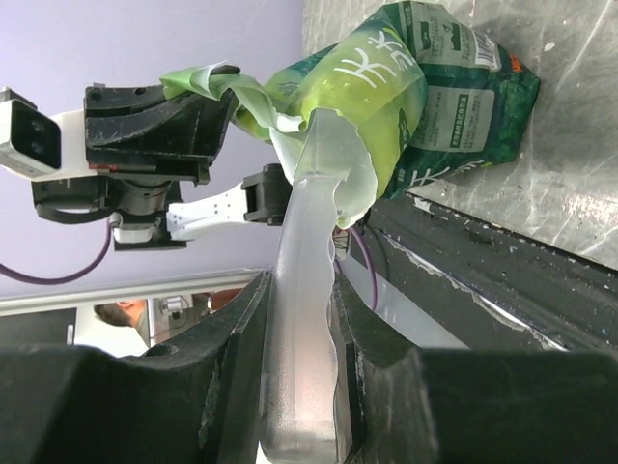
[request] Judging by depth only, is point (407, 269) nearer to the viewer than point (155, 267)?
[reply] yes
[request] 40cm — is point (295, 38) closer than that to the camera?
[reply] no
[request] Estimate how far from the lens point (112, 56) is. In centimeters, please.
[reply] 70
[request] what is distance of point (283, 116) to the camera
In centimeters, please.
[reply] 20
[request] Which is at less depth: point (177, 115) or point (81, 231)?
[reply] point (177, 115)
